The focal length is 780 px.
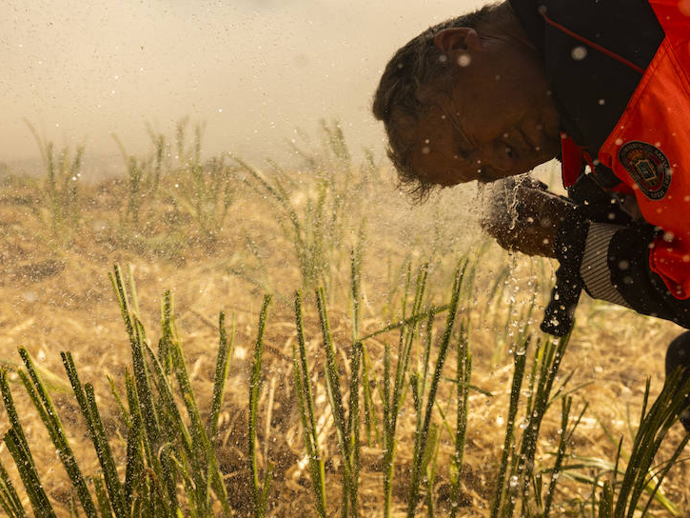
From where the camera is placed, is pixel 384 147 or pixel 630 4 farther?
pixel 384 147

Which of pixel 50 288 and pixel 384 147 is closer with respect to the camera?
pixel 384 147

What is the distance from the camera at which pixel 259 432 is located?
9.00 ft

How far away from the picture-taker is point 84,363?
3.45 metres

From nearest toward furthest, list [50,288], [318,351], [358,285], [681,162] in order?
[681,162]
[358,285]
[318,351]
[50,288]

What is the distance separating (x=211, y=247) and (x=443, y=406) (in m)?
1.75

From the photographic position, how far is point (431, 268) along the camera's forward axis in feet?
11.9

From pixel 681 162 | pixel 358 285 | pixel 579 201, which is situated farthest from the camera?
pixel 358 285

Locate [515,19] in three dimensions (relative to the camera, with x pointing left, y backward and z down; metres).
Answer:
(-0.36, -1.60, -0.50)

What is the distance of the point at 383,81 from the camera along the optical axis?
1.82 meters

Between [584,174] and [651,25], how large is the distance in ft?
1.78

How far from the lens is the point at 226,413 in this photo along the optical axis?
2.82 meters

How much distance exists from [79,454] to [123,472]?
0.81 ft

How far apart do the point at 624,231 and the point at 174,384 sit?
6.02 feet

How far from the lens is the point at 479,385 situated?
3.22 m

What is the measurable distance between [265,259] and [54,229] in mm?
1151

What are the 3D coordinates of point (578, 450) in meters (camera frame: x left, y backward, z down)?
(-0.85, -2.81, 0.70)

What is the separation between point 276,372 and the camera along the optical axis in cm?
295

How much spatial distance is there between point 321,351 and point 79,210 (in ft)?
6.42

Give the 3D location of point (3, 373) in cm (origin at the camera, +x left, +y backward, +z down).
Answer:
(59, -141, 20)

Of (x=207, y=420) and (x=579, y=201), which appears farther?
(x=207, y=420)

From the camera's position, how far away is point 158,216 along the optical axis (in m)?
4.40

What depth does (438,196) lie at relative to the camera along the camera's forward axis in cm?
270
